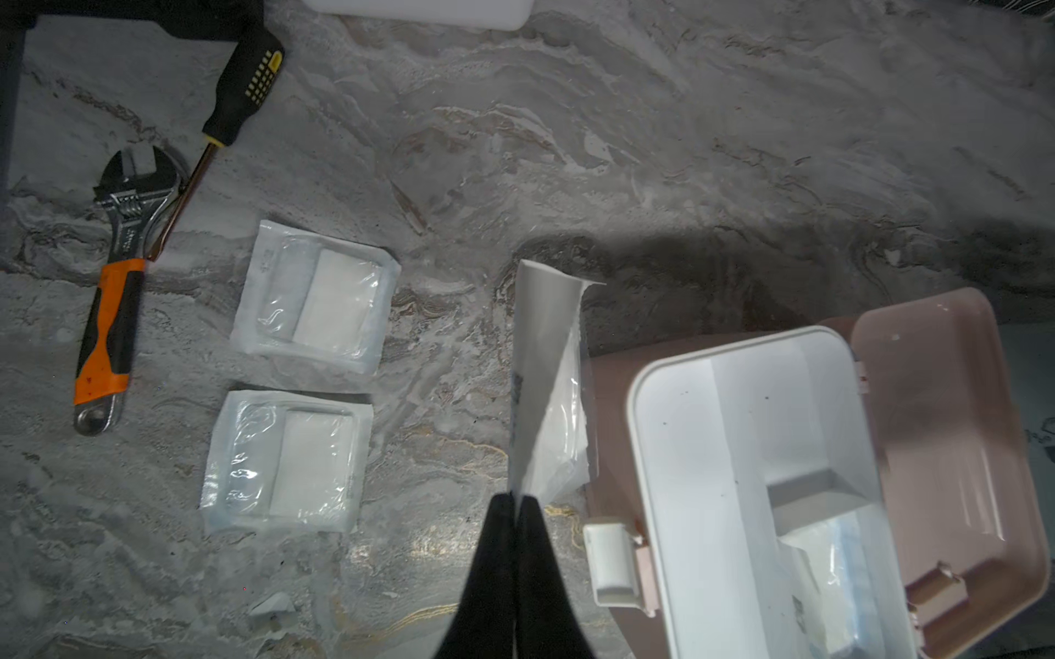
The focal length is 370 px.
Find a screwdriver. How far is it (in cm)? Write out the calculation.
Position in the image: (243, 85)
Endpoints: (151, 261), (271, 33)
Apparent size = √((271 − 151)² + (261 − 33)²) = 258 px
True size ≈ 19.4 cm
Depth = focal length × true size / apparent size = 370 × 19.4 / 258 = 27.8 cm
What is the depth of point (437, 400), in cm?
31.4
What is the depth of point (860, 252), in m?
0.403
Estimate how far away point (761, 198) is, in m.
0.387
